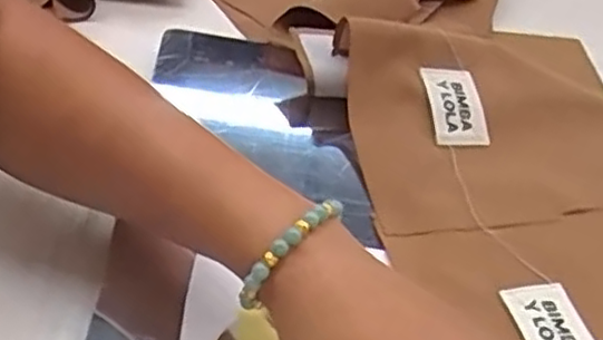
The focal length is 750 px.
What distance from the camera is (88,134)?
35.9 cm

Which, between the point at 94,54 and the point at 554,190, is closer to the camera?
the point at 94,54

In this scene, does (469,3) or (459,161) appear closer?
(459,161)

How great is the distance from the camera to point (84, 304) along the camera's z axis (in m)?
0.398

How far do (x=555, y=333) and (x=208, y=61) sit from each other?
11.70 inches

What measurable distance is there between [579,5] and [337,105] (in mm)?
411

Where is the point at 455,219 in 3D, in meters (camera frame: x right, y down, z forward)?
(0.093, 0.030, 0.456)

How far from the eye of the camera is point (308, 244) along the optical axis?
1.042 feet

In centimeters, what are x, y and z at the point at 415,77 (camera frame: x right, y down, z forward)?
(7.7, -6.3, 51.3)

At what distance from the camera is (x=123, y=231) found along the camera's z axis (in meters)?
0.448

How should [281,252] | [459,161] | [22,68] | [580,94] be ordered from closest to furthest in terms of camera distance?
[281,252]
[22,68]
[459,161]
[580,94]

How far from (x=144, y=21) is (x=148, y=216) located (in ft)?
0.912

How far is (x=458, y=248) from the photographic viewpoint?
1.449ft

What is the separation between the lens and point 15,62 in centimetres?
37.3

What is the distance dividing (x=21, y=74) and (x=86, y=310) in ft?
0.415

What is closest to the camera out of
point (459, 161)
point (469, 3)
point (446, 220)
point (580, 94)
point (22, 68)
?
point (22, 68)

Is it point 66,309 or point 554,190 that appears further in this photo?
point 554,190

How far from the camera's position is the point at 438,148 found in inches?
19.57

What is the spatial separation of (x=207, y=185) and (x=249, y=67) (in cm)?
22.6

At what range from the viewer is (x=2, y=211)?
1.416 feet

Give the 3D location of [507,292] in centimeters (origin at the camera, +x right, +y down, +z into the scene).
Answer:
(11.6, 6.9, 42.7)

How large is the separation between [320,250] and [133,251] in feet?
0.552

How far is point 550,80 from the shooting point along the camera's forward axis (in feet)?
1.829
